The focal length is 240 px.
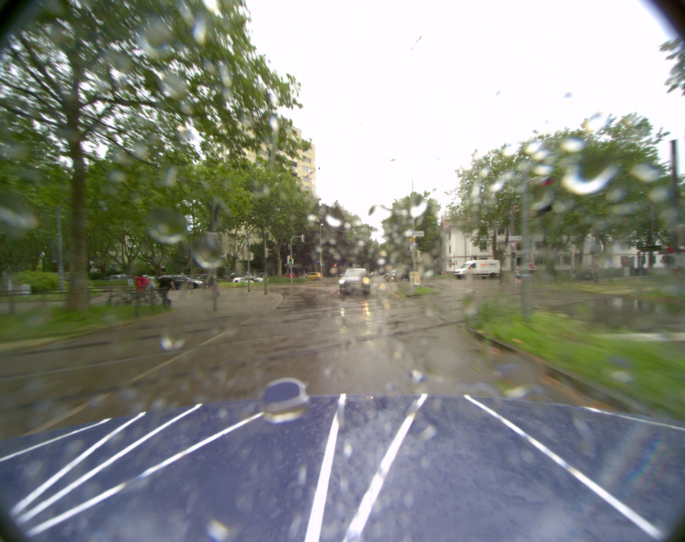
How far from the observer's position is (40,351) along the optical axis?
5364mm

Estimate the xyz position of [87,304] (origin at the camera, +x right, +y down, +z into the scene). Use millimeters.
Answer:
(-9061, 1091, 8518)

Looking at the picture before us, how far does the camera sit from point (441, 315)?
312 inches

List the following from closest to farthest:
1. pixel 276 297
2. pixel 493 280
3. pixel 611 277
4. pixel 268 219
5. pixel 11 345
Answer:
pixel 11 345, pixel 276 297, pixel 611 277, pixel 493 280, pixel 268 219

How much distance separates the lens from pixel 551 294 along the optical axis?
42.2ft

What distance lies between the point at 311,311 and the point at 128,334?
577cm

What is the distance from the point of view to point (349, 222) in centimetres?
5553

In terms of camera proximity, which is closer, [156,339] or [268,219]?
[156,339]

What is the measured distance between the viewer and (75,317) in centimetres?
770

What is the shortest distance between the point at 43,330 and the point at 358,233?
52.1 m

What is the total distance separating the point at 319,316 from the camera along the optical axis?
352 inches

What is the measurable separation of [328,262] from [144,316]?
168 feet

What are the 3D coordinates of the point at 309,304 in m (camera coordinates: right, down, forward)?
(-1.64, 1.49, 11.64)

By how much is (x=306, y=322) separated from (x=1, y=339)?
7.61m

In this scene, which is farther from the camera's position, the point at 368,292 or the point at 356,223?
the point at 356,223

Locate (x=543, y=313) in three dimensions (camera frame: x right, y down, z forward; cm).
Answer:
(438, 87, 528)

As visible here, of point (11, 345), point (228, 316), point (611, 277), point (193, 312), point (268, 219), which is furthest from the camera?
point (268, 219)

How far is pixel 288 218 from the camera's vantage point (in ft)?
106

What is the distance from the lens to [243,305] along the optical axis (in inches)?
460

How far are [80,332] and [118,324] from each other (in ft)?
2.94

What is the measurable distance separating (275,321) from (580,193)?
1303 inches

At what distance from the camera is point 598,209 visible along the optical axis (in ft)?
70.2
